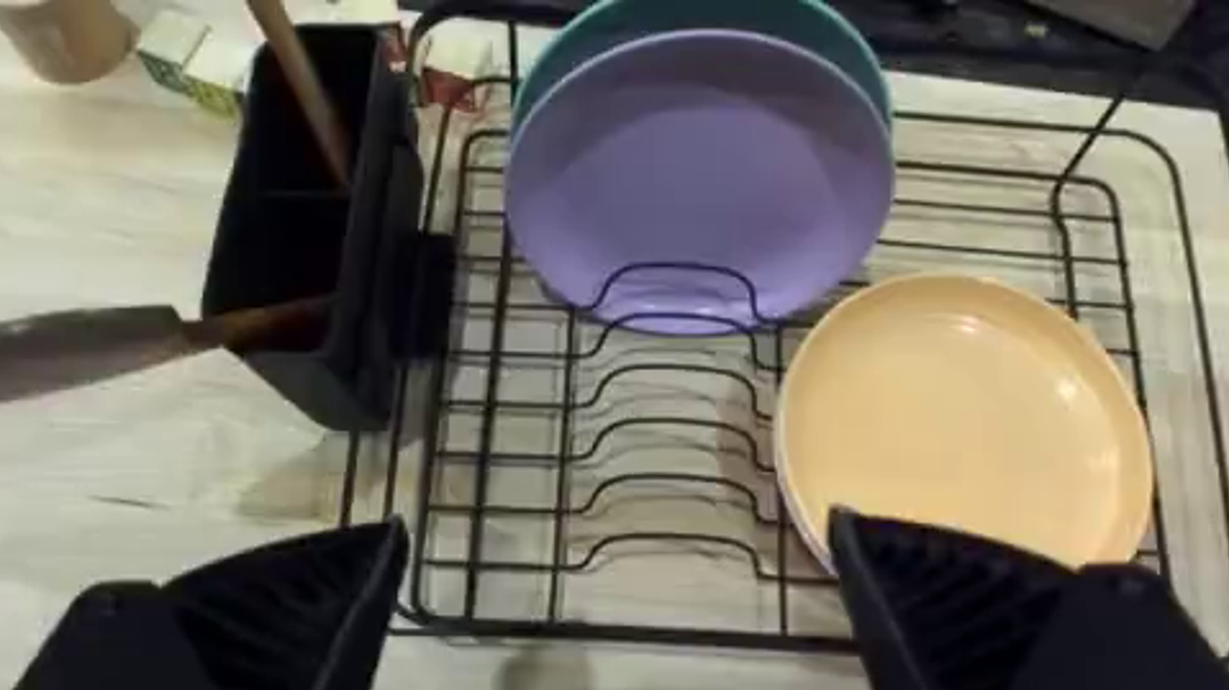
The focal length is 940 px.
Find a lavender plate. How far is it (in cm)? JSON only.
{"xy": [701, 178], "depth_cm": 43.8}
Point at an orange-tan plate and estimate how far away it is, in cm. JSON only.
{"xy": [966, 421], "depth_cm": 46.4}
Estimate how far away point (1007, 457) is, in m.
0.460
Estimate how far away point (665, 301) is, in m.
0.490
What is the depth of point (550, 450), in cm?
48.1
